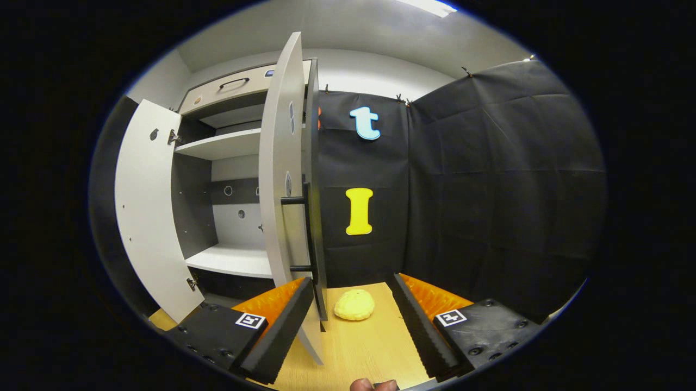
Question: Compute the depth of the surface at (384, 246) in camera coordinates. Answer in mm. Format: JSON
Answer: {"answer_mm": 1086}

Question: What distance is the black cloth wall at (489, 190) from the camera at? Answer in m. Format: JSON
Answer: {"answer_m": 0.578}

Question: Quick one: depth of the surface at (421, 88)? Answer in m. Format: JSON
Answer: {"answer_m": 1.183}

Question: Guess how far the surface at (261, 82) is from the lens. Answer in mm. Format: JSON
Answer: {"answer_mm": 363}

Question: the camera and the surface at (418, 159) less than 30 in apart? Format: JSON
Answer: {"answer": false}

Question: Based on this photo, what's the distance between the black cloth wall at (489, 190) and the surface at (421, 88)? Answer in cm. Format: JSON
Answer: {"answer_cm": 126.2}

